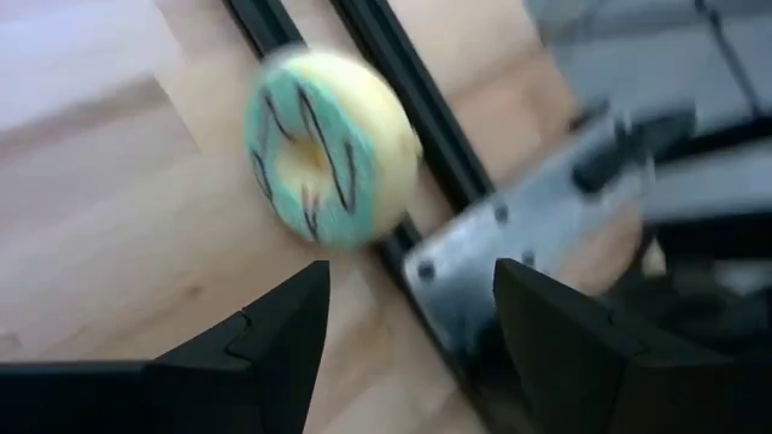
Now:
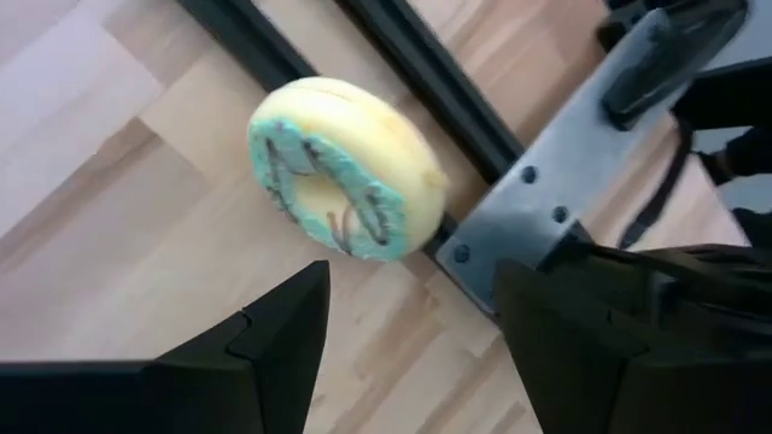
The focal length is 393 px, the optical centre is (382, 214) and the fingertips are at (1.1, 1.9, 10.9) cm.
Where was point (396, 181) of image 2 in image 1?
[373, 133]
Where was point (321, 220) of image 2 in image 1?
[294, 194]
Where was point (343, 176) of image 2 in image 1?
[326, 123]
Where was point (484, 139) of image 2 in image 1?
[462, 171]
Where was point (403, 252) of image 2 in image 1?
[366, 230]
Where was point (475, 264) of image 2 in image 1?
[439, 288]
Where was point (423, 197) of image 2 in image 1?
[396, 159]
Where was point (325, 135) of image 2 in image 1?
[319, 80]
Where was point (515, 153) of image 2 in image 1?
[487, 189]
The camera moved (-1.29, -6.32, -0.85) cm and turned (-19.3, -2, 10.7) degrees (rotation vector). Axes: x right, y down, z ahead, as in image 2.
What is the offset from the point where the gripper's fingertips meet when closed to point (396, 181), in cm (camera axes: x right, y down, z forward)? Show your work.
Match in image 1: (373, 133)
Lens distortion: small
Corrected for the turn = (373, 133) rotated by (19.3, 2, -10.7) degrees = (356, -18)
Shift in y = -18 − 181 = -199 px
Pixels from centre = -18 − 214 = -232 px
Depth = (focal length × move down − pixels from centre × move ahead) / shift = (393 × (-6.32) − (-232) × (-0.85)) / (-199) = (-2483.76 − 197.2) / (-199) = -2680.96 / (-199) = 13.5 cm
Right of the camera = (x − centre x) × depth / focal length = (396 − 382) × 13.5 / 393 = 0.5 cm
Down from the camera = (y − centre y) × depth / focal length = (181 − 214) × 13.5 / 393 = -1.1 cm
Offset = (right, down, depth) − fingertips = (0.5, -1.1, 13.5) − (1.1, 1.9, 10.9) = (-0.6, -3.0, 2.6) cm
Between the fingers? no
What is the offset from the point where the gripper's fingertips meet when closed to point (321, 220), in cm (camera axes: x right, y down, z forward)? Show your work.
Match in image 1: (294, 194)
Lens distortion: small
Corrected for the turn = (294, 194) rotated by (19.3, 2, -10.7) degrees = (287, 72)
Shift in y = 72 − 220 = -148 px
Pixels from centre = 72 − 214 = -142 px
Depth = (focal length × move down − pixels from centre × move ahead) / shift = (393 × (-6.32) − (-142) × (-0.85)) / (-148) = (-2483.76 − 120.7) / (-148) = -2604.46 / (-148) = 17.6 cm
Right of the camera = (x − centre x) × depth / focal length = (321 − 382) × 17.6 / 393 = -2.7 cm
Down from the camera = (y − centre y) × depth / focal length = (220 − 214) × 17.6 / 393 = 0.3 cm
Offset = (right, down, depth) − fingertips = (-2.7, 0.3, 17.6) − (1.1, 1.9, 10.9) = (-3.8, -1.6, 6.7) cm
Between the fingers? no
